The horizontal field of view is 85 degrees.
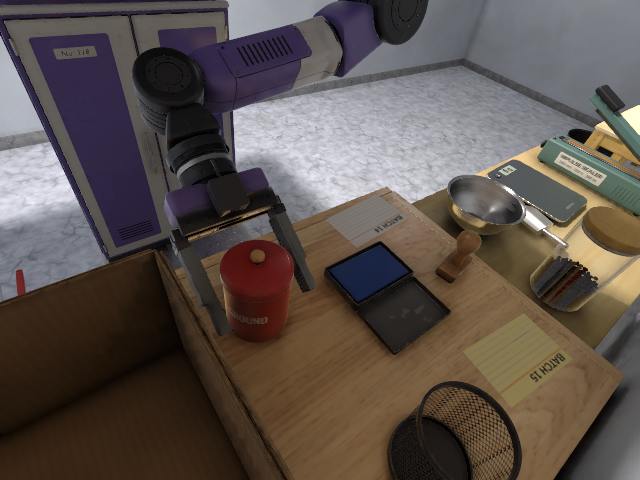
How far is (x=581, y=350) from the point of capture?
1.521 ft

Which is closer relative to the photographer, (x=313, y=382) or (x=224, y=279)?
(x=224, y=279)

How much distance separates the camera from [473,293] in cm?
50.8

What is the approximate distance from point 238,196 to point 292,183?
1645mm

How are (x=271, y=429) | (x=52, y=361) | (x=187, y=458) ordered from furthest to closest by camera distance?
(x=271, y=429), (x=187, y=458), (x=52, y=361)

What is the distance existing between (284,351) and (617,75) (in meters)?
3.745

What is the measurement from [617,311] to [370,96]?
8.655ft

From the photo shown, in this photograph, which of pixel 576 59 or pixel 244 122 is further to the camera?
pixel 576 59

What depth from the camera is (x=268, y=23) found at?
2280 millimetres

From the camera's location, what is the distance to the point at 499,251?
29.88 inches

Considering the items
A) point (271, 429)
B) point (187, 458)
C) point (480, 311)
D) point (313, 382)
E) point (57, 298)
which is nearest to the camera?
point (57, 298)

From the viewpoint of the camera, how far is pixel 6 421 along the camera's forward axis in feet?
1.002

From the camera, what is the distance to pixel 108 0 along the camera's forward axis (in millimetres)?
772

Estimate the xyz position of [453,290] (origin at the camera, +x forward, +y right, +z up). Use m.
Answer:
(0.507, 0.193, -0.073)

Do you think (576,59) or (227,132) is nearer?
(227,132)

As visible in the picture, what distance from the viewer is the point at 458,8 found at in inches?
127.88

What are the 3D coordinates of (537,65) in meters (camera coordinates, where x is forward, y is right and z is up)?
(3.262, 2.018, 1.619)

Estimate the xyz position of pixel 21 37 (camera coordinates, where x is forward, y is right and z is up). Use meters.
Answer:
(0.719, -0.611, 0.414)

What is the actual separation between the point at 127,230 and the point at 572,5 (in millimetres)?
3761

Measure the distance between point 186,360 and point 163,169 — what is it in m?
0.874

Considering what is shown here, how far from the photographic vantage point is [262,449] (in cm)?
19.7

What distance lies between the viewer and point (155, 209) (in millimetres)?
1176

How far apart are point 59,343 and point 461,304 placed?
45.8cm
